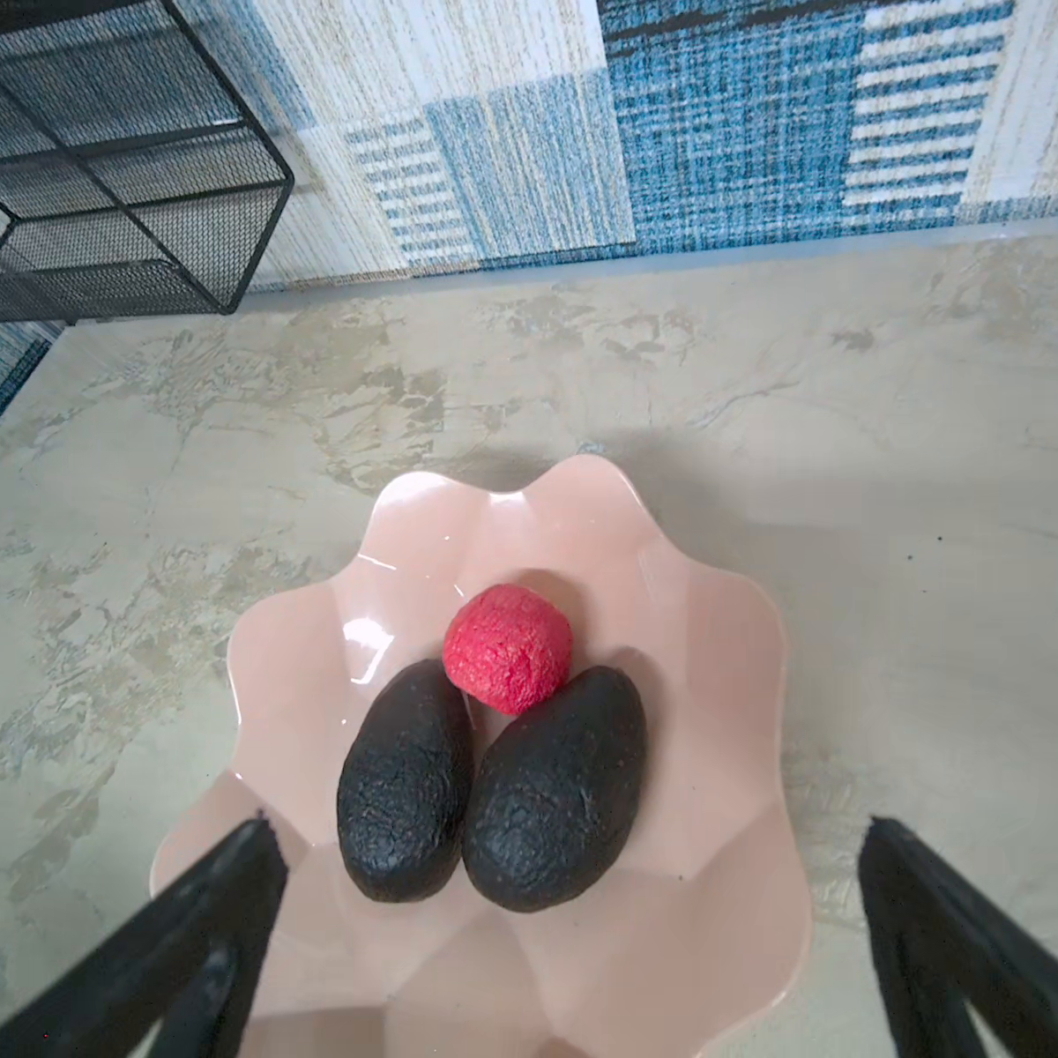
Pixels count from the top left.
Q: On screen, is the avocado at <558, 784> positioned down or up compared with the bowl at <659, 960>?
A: up
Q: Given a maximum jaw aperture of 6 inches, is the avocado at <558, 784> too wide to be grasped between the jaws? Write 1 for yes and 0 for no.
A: 0
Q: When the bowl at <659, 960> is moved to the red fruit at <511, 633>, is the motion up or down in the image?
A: up
